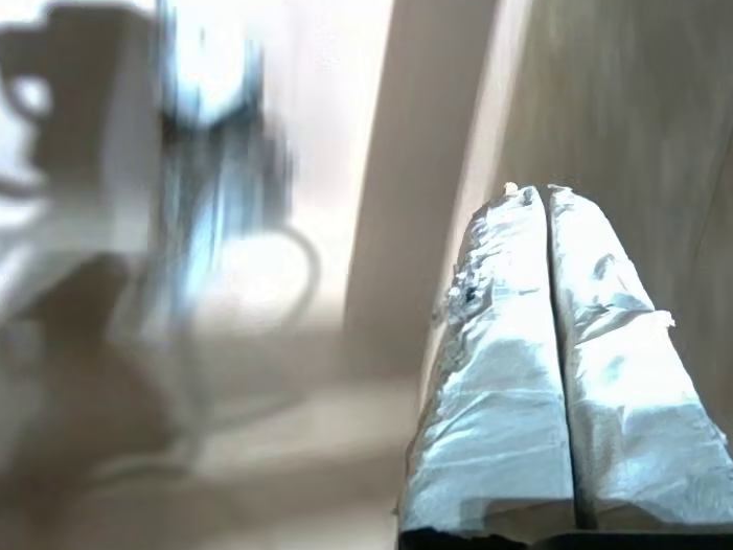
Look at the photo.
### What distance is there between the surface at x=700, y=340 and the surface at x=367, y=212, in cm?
22.2

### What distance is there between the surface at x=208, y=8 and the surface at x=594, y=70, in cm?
23.1

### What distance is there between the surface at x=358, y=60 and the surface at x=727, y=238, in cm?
23.3

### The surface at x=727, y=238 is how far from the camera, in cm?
32.3

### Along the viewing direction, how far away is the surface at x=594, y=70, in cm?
41.0

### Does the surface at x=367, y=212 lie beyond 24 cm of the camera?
Yes.

